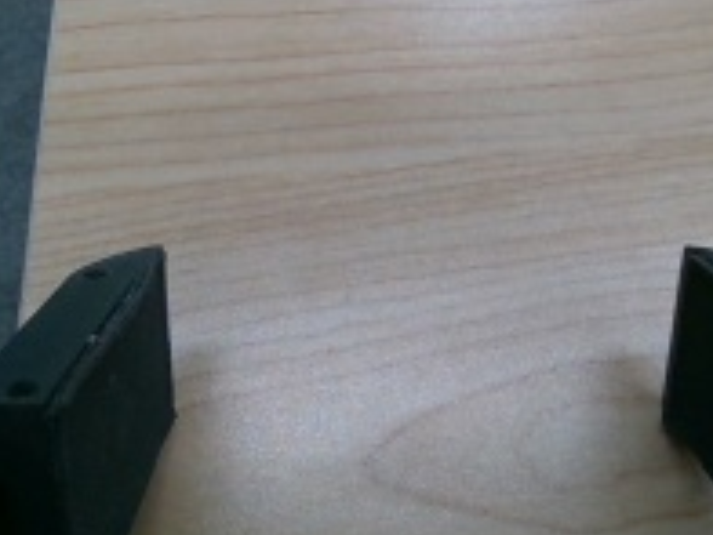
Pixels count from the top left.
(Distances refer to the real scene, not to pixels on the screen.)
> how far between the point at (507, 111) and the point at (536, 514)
~6.4 centimetres
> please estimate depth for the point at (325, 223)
It's about 11.9 centimetres away.
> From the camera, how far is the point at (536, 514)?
It's about 9.9 centimetres away.
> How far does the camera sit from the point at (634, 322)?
Roughly 11.1 centimetres from the viewpoint.
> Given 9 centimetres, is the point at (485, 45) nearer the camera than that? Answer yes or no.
no
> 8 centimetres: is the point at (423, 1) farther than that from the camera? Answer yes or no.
yes
